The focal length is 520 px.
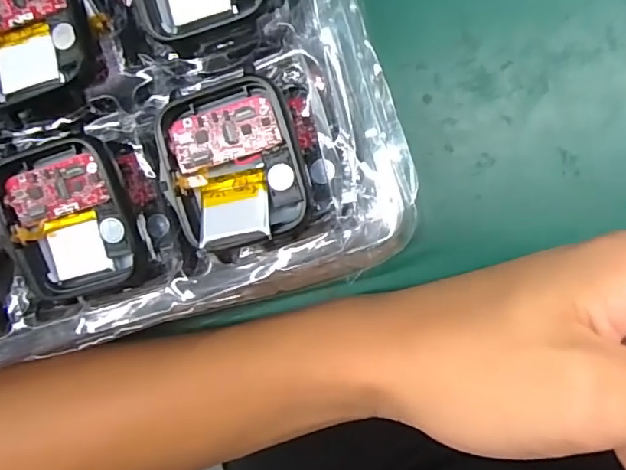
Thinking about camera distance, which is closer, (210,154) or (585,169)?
(210,154)

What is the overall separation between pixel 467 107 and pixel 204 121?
4.36 inches

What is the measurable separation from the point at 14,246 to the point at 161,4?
8.1cm

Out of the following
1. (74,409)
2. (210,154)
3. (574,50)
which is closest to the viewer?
(210,154)

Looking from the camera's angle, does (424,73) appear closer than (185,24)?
No

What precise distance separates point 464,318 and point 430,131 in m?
0.086

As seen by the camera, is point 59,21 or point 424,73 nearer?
point 59,21

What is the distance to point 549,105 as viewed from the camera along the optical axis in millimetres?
197

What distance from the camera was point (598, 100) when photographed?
0.633 ft

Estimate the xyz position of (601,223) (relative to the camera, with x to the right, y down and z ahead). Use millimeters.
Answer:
(113, -5, 196)

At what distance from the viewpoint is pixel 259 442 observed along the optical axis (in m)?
0.184

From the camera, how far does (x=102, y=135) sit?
0.156 metres

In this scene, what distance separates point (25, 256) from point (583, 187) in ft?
0.637

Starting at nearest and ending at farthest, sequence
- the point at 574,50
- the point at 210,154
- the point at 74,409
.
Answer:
the point at 210,154, the point at 74,409, the point at 574,50

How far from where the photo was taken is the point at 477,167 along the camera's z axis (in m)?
0.204

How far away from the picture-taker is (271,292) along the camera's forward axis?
6.46 inches

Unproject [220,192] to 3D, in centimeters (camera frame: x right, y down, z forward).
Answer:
(-2.5, -1.2, 14.5)

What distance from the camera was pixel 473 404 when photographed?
0.140 meters

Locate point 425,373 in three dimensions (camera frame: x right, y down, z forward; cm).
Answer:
(3.3, 4.0, 15.1)

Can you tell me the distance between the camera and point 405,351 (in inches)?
6.18

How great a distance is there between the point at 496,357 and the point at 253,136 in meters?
0.088

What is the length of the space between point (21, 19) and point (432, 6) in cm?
14.3

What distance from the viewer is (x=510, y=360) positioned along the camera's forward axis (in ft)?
0.442
